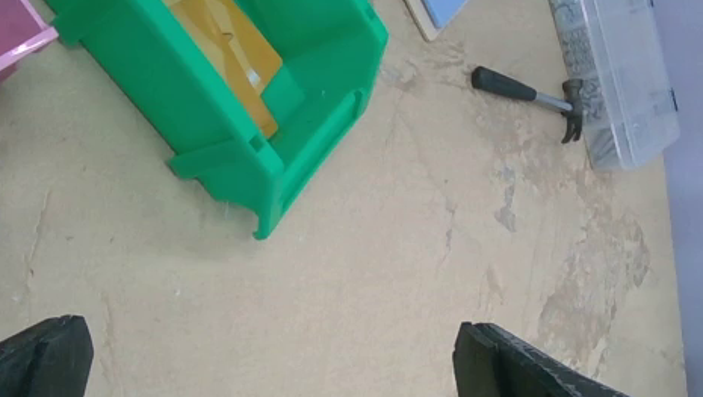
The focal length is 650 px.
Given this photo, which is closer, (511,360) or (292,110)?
(511,360)

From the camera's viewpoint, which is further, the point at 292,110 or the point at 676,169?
the point at 676,169

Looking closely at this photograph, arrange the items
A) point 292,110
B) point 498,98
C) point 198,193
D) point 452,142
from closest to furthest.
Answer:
point 198,193 < point 292,110 < point 452,142 < point 498,98

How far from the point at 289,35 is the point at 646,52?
466 mm

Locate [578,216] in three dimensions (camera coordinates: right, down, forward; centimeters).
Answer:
(22.3, 1.9, 66.4)

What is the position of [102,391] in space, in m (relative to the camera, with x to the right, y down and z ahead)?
(-0.125, 0.097, 0.313)

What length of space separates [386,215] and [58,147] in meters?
0.234

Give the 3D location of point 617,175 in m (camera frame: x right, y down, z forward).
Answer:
(0.288, -0.024, 0.734)

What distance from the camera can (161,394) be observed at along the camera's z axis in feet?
1.101

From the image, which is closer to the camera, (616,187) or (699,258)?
(616,187)

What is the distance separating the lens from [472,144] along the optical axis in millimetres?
553

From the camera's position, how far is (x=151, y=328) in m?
0.336

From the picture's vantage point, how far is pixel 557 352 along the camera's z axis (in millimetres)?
612

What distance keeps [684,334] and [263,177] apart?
2.310 feet

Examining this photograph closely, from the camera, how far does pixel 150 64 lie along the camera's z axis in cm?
30.4

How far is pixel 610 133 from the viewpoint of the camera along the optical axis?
0.661 meters

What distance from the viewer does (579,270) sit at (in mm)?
654

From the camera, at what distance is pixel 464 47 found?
561mm

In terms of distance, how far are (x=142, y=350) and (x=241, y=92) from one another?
0.158 m

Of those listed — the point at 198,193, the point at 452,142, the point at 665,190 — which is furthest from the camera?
the point at 665,190

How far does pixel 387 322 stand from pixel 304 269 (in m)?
0.084

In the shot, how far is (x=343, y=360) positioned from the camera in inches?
16.83

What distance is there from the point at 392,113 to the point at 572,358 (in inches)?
12.29
